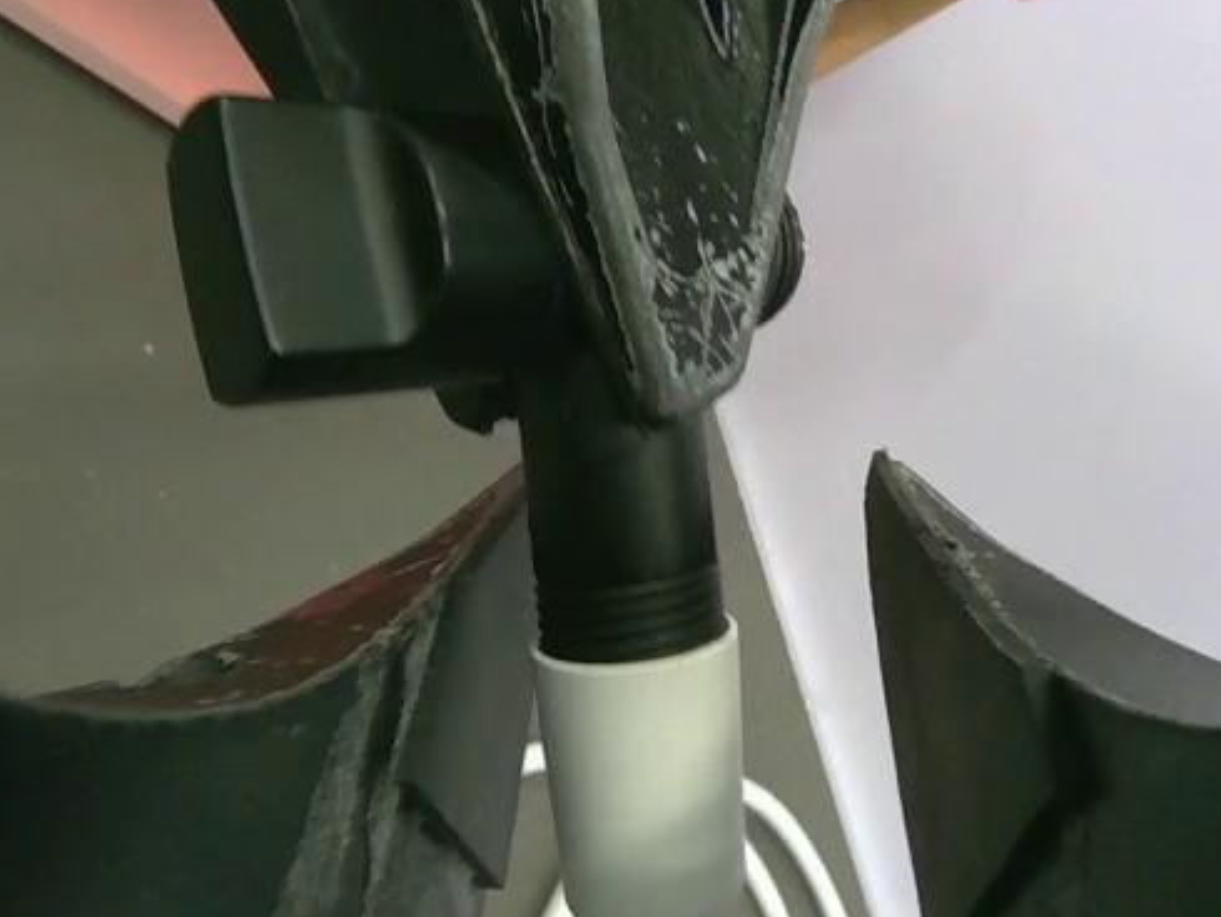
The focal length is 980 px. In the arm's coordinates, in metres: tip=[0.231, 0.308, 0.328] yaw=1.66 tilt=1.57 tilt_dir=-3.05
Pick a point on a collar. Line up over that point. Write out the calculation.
Collar: at (639, 766)
Spot straight below the gripper: left of the picture
Gap right in the picture ≈ -0.025 m, after correcting for the viewing angle (in raw pixels, the point is right of the landing spot)
Gap up in the picture ≈ -0.050 m
Picture right, in the arm's axes = (cos(yaw), sin(yaw)) = (cos(1.66), sin(1.66)) = (-0.089, 0.996)
Picture up, in the arm's axes = (-sin(yaw), cos(yaw)) = (-0.996, -0.089)
Move = gap right × picture right + gap up × picture up = -0.025 × (-0.089, 0.996) + (-0.050) × (-0.996, -0.089) = (0.052, -0.020) m
Target = tip + move = (0.231, 0.308) + (0.052, -0.020) = (0.283, 0.288) m
Distance to move = √(0.052² + (-0.020)²) = 0.056 m
Lined up before moving (within 0.02 m)? 0.056 ≥ 0.02, so no
